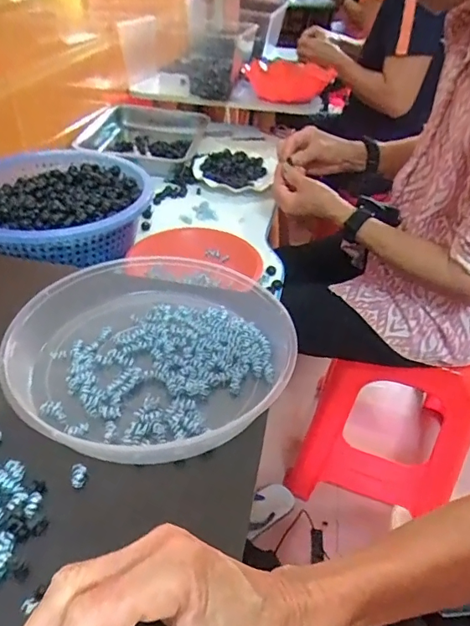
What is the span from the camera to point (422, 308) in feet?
2.522

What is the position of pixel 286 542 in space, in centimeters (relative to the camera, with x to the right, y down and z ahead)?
(11.5, 51.7, 107.1)

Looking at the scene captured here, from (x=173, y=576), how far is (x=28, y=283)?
0.445 m

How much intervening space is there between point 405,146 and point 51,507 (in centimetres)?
79.4

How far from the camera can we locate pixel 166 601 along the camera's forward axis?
19.9cm

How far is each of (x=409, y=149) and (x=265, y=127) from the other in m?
0.542

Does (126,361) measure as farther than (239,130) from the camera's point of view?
No

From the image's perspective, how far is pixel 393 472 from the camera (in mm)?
1037

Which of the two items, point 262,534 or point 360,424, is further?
point 360,424

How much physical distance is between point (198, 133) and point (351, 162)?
1.622ft

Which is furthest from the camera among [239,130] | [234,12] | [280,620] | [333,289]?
[234,12]

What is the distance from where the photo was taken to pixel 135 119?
4.145 feet

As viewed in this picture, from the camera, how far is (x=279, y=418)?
4.756ft

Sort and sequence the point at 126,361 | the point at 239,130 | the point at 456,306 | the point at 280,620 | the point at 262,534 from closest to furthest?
the point at 280,620 < the point at 126,361 < the point at 456,306 < the point at 262,534 < the point at 239,130

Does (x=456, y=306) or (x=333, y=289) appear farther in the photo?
(x=333, y=289)

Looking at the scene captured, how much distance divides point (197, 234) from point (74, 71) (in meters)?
0.748

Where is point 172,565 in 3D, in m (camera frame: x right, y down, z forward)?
(-0.027, 0.108, 0.203)

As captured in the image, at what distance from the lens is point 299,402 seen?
145.5cm

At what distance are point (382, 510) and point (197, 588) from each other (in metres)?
1.019

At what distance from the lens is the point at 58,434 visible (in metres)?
0.317

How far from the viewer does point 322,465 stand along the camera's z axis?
109.1cm

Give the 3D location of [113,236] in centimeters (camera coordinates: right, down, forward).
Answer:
(-16.8, -10.6, 66.1)

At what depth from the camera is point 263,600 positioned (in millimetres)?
215
